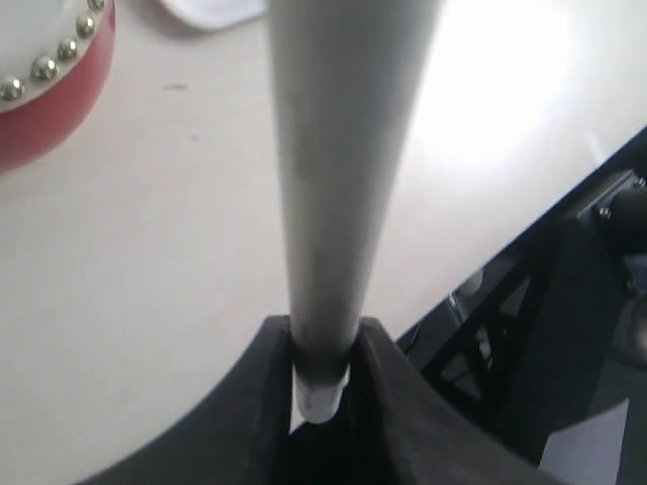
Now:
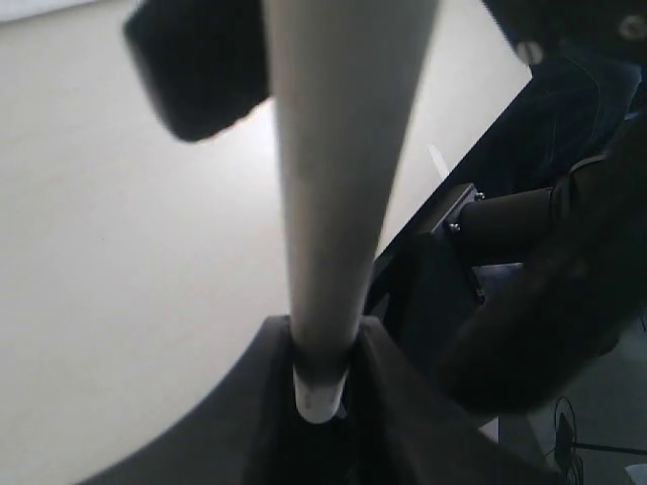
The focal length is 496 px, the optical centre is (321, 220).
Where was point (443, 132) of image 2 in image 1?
[601, 118]
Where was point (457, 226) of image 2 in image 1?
[608, 213]
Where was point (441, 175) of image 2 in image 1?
[596, 161]
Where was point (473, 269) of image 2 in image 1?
[624, 258]
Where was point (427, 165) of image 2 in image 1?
[580, 150]
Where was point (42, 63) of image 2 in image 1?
[241, 63]
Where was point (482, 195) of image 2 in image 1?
[642, 183]
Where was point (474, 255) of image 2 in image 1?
[626, 243]
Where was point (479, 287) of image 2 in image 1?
[630, 278]
